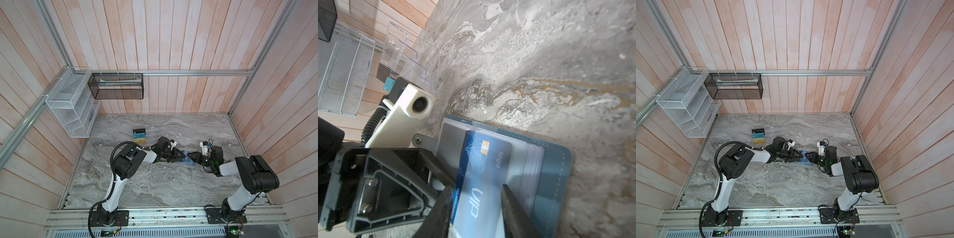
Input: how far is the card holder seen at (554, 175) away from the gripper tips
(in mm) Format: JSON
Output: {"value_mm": 53}
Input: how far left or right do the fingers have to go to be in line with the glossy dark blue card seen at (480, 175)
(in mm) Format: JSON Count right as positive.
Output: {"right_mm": 5}
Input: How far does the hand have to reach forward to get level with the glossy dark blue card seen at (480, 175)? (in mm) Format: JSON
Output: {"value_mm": 19}
